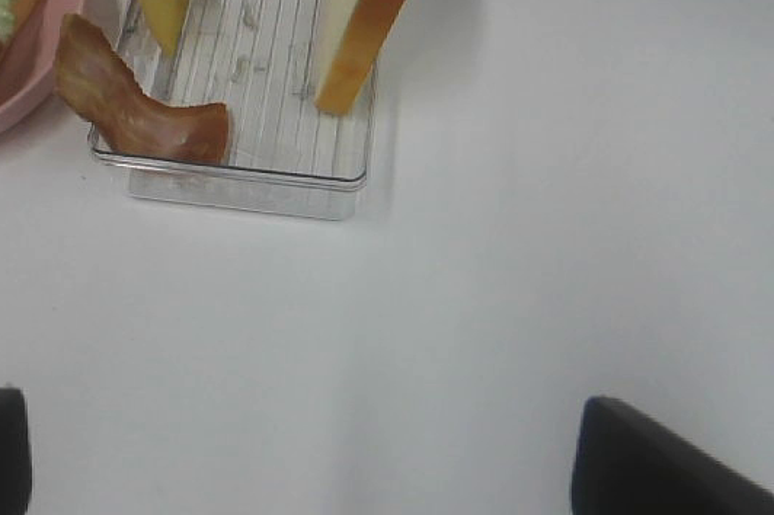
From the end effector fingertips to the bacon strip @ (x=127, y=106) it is 26.8 cm.
